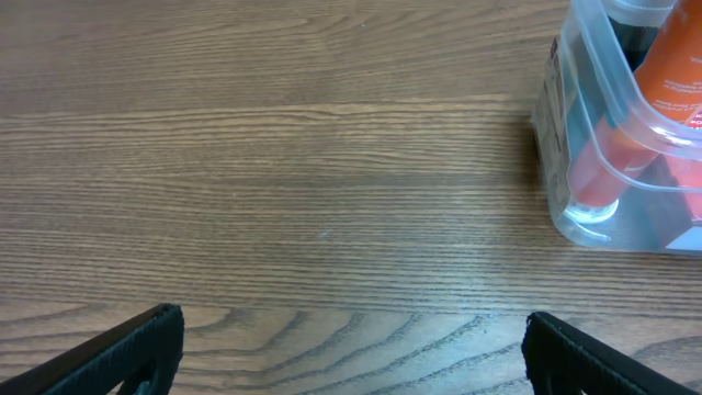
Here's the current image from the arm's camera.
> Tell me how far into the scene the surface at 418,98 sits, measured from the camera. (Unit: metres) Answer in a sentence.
It's 0.274m away.
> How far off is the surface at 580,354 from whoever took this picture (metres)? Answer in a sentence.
The depth is 0.072m.
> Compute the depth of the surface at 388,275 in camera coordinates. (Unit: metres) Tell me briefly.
Depth: 0.201m.
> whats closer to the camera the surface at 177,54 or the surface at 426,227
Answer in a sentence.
It looks like the surface at 426,227 is nearer.
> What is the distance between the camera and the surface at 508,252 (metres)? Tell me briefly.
Approximately 0.201m.
